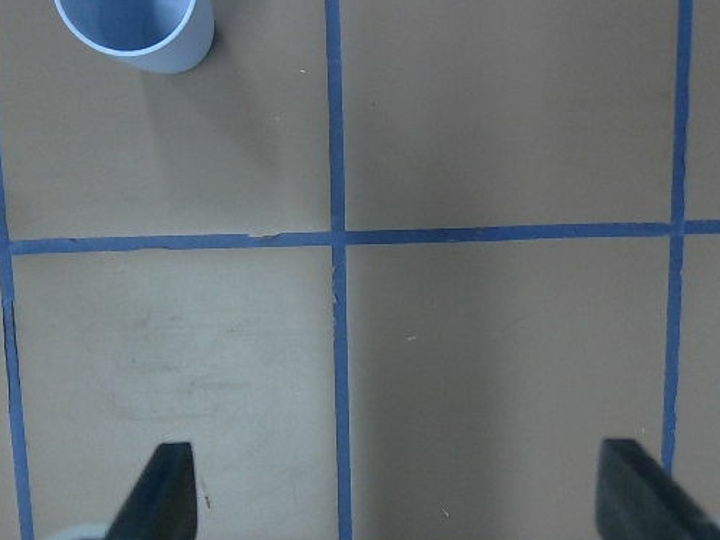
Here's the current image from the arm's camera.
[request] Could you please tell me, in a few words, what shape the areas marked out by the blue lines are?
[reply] Roughly square
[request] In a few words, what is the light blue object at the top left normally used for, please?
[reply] Holding drinks
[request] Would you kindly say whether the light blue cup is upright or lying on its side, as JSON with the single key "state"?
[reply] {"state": "upright"}
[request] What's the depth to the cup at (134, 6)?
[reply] 44.9 cm
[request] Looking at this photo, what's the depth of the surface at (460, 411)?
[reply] 49.0 cm
